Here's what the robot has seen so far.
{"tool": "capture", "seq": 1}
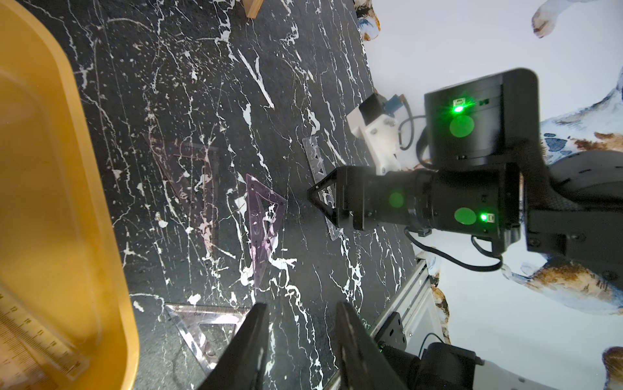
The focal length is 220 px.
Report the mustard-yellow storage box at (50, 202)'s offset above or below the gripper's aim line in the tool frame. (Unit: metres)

0.012 meters up.

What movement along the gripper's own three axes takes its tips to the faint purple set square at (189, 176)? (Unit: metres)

0.117 meters left; 0.001 meters up; 0.141 meters forward.

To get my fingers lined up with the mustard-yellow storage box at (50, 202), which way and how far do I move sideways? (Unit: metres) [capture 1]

0.179 meters left.

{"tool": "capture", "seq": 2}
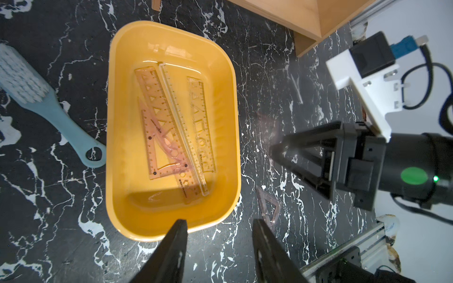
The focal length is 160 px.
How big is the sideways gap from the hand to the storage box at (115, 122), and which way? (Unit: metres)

0.116 meters left.

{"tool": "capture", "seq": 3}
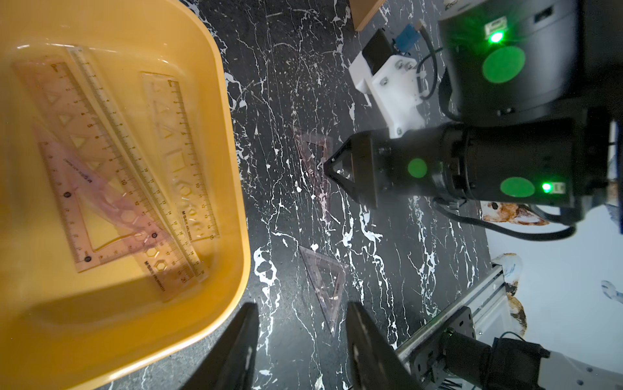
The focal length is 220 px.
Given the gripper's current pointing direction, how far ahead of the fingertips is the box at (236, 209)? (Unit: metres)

0.091 meters.

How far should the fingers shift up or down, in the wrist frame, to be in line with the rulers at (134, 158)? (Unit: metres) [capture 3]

0.024 meters up.

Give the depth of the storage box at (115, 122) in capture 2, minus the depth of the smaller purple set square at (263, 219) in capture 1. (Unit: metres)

-0.096 meters.

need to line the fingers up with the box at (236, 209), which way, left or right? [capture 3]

Left.

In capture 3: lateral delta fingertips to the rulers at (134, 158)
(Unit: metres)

0.151 meters left.

